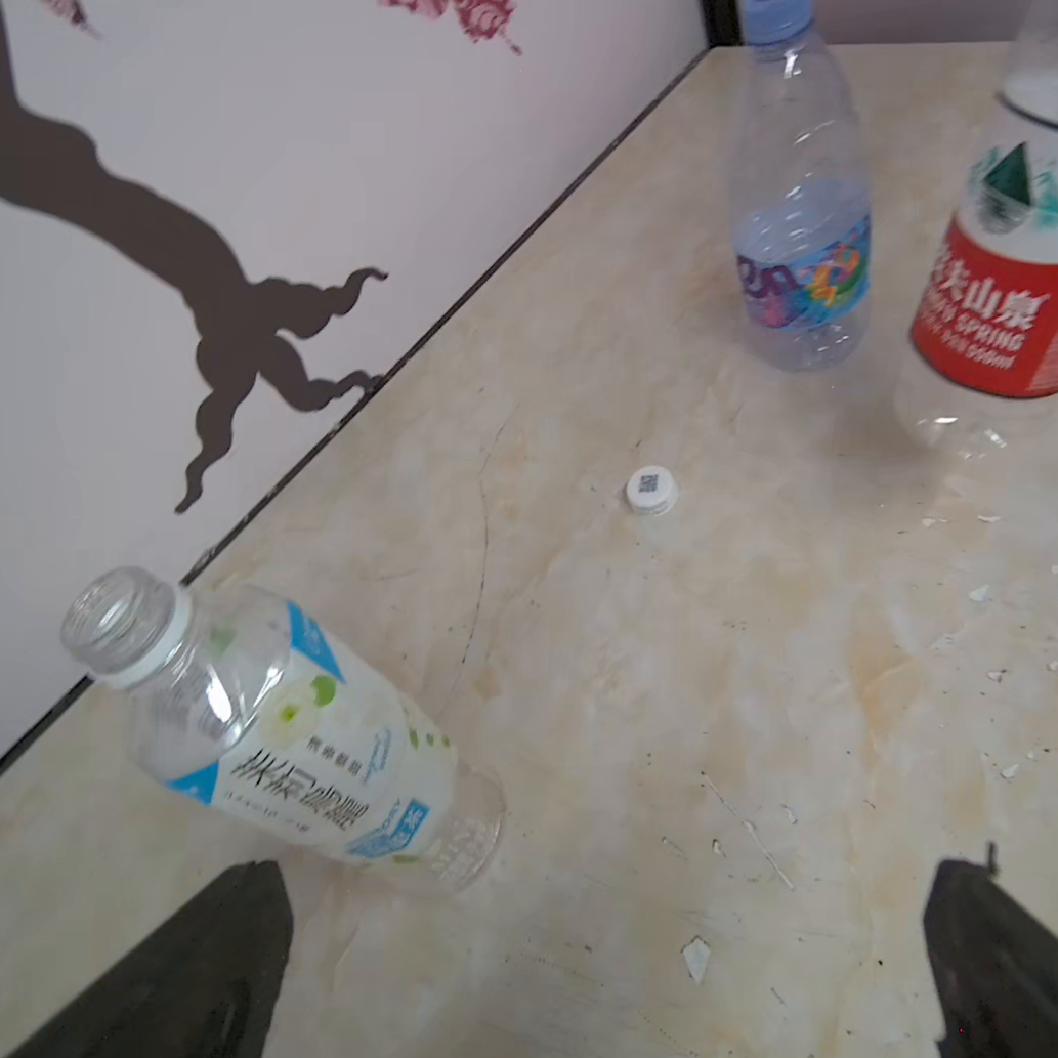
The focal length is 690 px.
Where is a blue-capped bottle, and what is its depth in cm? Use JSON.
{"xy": [802, 218], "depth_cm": 36.5}
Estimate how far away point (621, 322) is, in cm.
52.9
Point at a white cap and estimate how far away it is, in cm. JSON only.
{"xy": [652, 487], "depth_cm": 41.6}
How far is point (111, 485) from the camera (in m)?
0.512
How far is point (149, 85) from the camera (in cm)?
45.7
